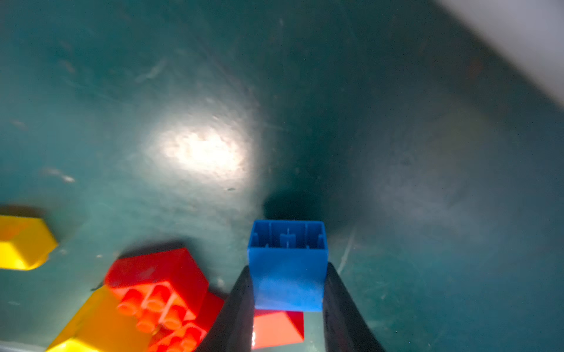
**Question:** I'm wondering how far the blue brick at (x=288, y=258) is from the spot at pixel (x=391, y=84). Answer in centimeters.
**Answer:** 7.3

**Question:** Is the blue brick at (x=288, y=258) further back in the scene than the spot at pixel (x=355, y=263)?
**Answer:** No

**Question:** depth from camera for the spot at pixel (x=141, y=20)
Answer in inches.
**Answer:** 2.6

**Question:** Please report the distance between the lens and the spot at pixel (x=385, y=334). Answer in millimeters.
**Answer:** 144

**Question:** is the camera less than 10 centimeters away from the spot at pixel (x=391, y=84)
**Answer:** Yes

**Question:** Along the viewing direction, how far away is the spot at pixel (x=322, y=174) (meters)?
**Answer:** 0.088

